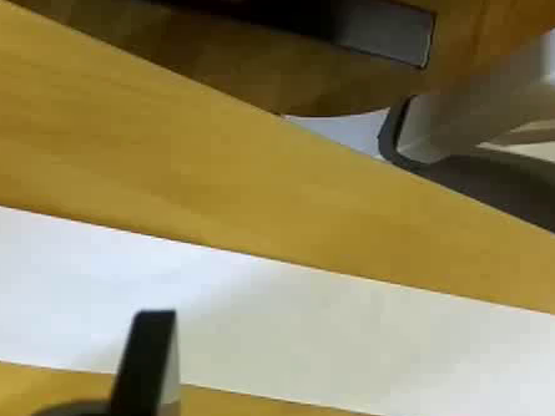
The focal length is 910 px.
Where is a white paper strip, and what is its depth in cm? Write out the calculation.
Location: (31, 282)
Edges: (302, 401), (326, 272)
Size in the image = √((326 − 302)² + (401 − 272)²) = 131 px
Physical size ≈ 7.0 cm
Distance from the camera = focal length × physical size ÷ size in the image = 910 × 7.0 ÷ 131 = 48.6 cm
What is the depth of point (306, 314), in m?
0.486
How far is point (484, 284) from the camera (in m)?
0.508
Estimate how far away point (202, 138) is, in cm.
47.1
